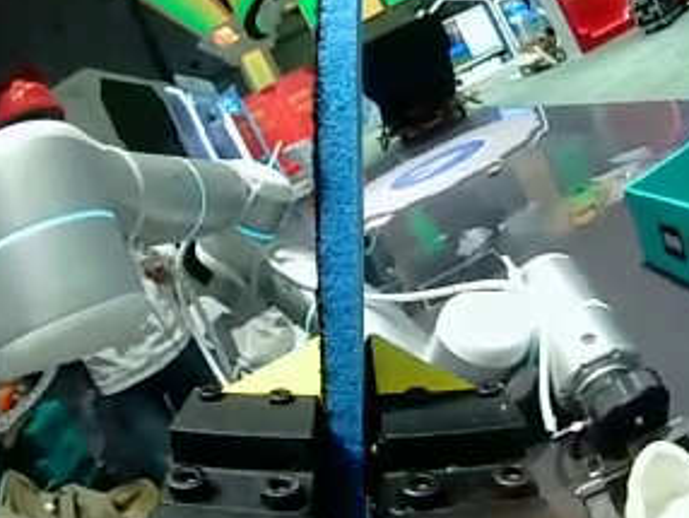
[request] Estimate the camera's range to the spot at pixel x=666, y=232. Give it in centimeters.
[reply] I'd estimate 62.4 cm.
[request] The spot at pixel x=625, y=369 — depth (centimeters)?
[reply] Approximately 44.0 cm.
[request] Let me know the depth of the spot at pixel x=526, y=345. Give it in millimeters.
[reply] The depth is 508 mm.
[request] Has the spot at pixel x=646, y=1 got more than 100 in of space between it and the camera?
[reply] yes
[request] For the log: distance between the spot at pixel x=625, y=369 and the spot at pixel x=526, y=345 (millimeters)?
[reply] Around 109 mm.
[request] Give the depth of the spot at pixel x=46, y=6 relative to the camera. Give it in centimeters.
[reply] Approximately 600.4 cm.
